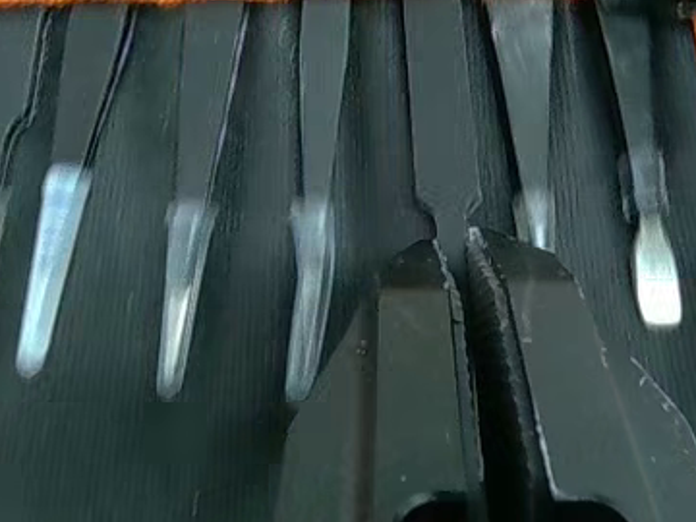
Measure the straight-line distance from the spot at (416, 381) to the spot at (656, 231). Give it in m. Somewhere around 0.055 m.
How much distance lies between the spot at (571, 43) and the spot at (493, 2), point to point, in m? Approximately 0.013 m.
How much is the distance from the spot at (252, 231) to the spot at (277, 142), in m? It comes to 0.014 m.
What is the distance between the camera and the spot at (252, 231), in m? That's 0.108 m.
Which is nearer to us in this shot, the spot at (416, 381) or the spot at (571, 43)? The spot at (416, 381).
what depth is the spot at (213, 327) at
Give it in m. Close to 0.106 m.
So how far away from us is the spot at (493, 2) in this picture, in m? Its depth is about 0.113 m.
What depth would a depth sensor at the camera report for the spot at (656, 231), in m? Maybe 0.105 m.
